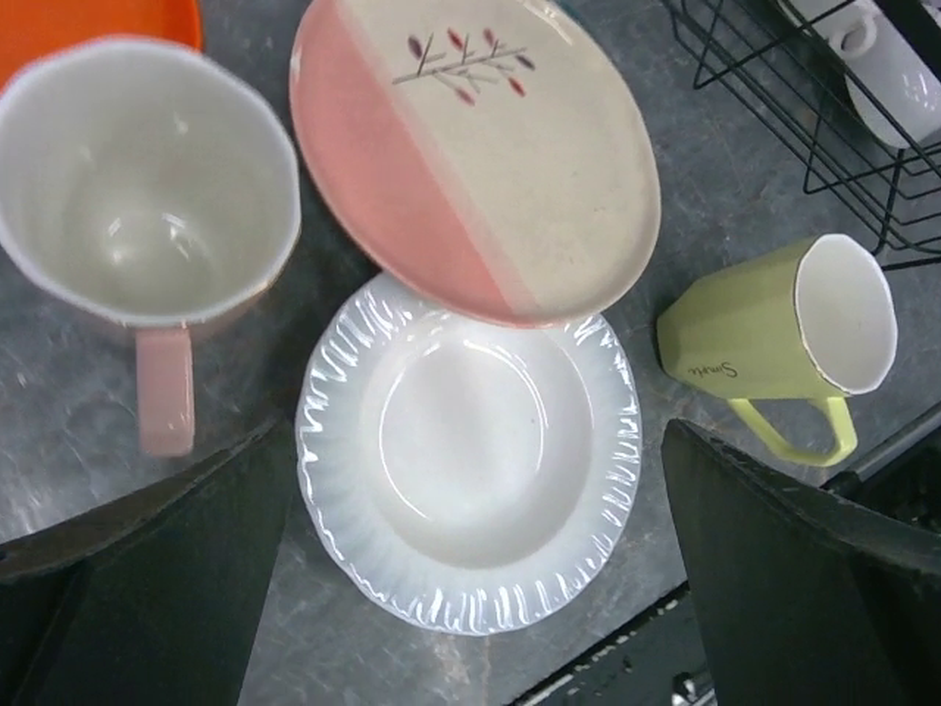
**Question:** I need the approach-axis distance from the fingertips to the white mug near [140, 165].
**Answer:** 12.1cm in the pointing direction.

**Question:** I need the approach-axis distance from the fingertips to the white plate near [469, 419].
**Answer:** 10.3cm in the pointing direction.

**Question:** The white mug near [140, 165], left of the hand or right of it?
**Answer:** The white mug near [140, 165]? left.

